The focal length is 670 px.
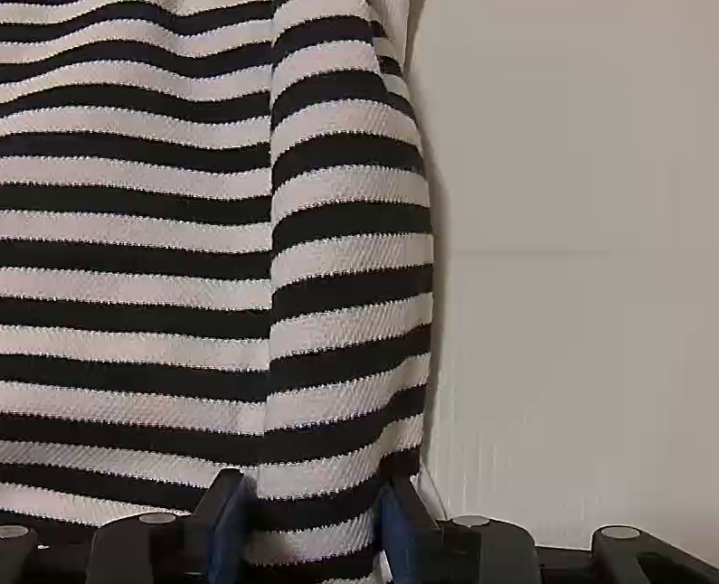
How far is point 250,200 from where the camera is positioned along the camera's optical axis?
0.521 feet

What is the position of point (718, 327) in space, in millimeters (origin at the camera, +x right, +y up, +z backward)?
(104, -9, -178)

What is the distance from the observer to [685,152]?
20.1 cm

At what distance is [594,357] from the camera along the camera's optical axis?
0.18 meters

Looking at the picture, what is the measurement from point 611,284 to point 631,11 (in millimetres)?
115

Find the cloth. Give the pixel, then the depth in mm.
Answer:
(6, 223), 148 mm

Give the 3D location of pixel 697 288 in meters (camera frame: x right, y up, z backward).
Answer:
(0.100, 0.002, -0.183)

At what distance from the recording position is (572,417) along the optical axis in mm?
172

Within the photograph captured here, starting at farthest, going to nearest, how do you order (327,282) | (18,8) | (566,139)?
(566,139), (18,8), (327,282)

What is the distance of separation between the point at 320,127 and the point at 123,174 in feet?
0.16

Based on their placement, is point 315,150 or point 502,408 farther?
point 502,408

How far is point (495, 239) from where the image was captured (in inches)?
7.69

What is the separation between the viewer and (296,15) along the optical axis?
0.15 meters

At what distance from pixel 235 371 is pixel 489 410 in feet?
0.23

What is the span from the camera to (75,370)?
14.2 cm

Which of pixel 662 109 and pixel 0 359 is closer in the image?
pixel 0 359

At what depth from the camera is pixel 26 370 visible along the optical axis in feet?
0.46

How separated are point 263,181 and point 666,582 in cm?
12.3
